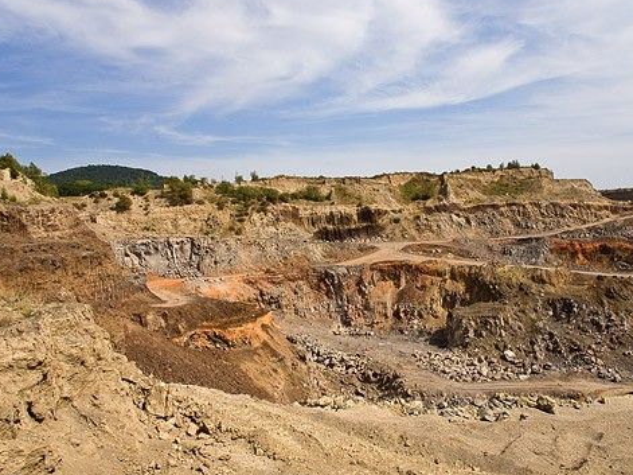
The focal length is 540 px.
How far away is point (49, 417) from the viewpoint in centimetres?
746

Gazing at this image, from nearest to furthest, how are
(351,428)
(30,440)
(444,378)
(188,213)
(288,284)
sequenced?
(30,440)
(351,428)
(444,378)
(288,284)
(188,213)

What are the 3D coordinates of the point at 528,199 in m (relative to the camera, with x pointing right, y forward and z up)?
(19.49, 48.13, 3.45)

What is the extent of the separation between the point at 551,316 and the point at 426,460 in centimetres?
1925

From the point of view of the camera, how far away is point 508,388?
789 inches

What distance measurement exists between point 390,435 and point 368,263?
22.9m

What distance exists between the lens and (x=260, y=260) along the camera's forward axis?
32666mm

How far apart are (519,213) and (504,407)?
36.1 meters

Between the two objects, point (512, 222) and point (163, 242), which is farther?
point (512, 222)

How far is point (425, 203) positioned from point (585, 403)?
3536 centimetres

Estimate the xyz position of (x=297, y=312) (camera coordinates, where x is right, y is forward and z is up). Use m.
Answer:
(-1.00, 30.37, -4.24)

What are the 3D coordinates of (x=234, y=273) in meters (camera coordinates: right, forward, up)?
(-4.59, 31.14, -2.09)

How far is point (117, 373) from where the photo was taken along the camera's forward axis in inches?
343

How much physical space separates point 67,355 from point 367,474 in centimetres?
493

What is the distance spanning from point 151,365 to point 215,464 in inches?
307

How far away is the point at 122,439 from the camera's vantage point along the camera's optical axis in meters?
7.90

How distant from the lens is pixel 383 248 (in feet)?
124

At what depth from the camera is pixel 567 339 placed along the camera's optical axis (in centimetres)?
2413

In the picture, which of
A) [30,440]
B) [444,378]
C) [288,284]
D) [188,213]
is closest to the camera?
[30,440]

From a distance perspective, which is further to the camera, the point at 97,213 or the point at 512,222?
the point at 512,222

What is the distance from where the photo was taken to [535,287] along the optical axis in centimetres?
2806

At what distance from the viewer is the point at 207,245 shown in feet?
106
